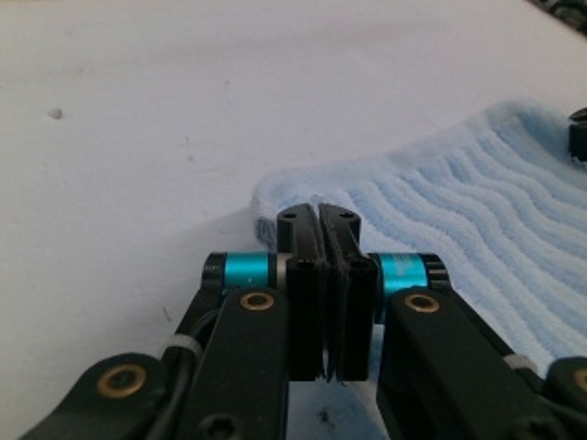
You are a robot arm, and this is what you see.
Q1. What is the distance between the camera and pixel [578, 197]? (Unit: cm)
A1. About 21.7 cm

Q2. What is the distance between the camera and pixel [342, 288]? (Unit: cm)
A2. About 8.0 cm

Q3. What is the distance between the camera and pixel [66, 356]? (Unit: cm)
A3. About 10.8 cm

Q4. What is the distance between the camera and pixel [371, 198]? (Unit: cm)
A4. About 18.3 cm

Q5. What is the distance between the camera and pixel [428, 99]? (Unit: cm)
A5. About 26.1 cm

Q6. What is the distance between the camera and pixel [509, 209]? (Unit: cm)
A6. About 20.2 cm

